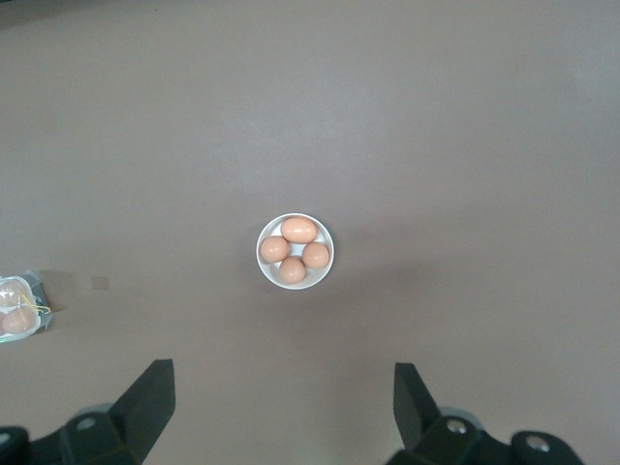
distance camera the surface at <182, 259> Answer: 62.9 cm
Let me know the depth of the surface at <206, 392>. Answer: 66.5 cm
depth from camera for the surface at <379, 403> Answer: 66.2 cm
Let me know the depth of the surface at <400, 122>. Answer: 58.9 cm
what is distance of the surface at <467, 391> to the camera Answer: 65.5 cm
What's the z-distance of the surface at <40, 415> from the camera? Answer: 67.7 cm
Work out how far the surface at <39, 199> is from the camera's viewpoint. Answer: 61.8 cm
